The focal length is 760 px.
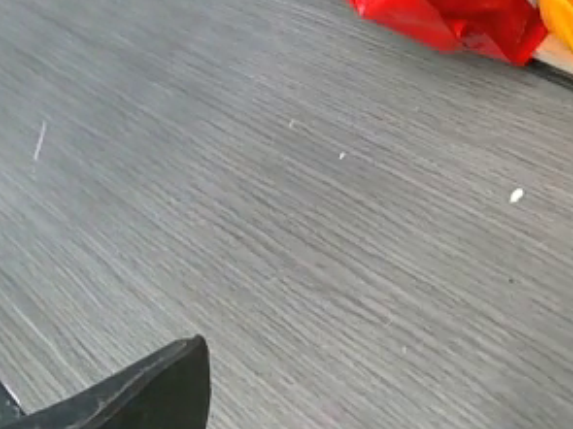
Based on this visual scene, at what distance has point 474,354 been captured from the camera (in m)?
0.247

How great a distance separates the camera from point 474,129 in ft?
0.931

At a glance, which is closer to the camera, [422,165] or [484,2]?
[484,2]

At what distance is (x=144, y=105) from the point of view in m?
0.404

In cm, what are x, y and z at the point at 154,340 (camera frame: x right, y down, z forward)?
(-5.5, 5.4, 33.5)

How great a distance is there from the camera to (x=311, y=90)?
34.1 cm

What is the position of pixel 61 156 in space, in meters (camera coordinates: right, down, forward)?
(-0.117, -0.030, 0.427)

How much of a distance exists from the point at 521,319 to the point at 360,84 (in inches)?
5.16

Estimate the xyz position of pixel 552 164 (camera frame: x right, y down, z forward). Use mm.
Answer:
(93, -18, 259)

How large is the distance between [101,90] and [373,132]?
18.0cm

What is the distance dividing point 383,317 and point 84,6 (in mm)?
296

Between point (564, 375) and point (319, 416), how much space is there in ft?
0.298

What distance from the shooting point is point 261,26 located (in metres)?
0.378

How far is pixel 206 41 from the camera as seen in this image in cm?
39.6

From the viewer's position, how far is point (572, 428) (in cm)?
21.9

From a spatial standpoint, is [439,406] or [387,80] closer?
[439,406]

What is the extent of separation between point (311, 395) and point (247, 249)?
2.90 inches

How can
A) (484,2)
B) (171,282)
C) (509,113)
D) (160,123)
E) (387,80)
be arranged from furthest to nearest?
1. (160,123)
2. (171,282)
3. (387,80)
4. (509,113)
5. (484,2)

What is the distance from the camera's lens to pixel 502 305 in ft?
0.815

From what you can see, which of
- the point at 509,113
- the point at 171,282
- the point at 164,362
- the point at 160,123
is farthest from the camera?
the point at 160,123

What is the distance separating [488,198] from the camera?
10.56 inches
